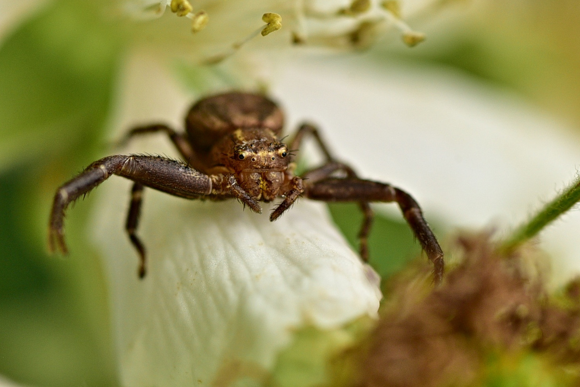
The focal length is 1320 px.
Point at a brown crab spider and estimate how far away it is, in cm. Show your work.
Position in the image: (240, 172)
Opposite edges: (60, 187), (416, 204)
Size in pixels = sqrt((416 - 60)^2 + (204 - 187)^2) = 356 px
Actual size ≈ 1.1 cm
Distance = focal length * actual size / size in pixels = 1320 * 1.1 / 356 = 4.1 cm
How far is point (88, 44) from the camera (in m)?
0.051
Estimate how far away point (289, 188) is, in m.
0.042
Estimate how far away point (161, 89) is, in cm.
5.2
